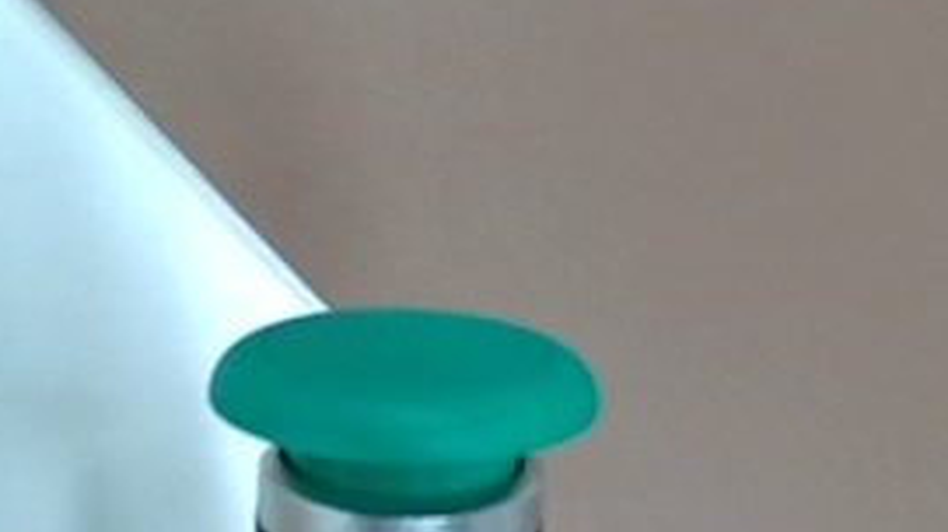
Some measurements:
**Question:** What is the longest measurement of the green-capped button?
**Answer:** 37 millimetres

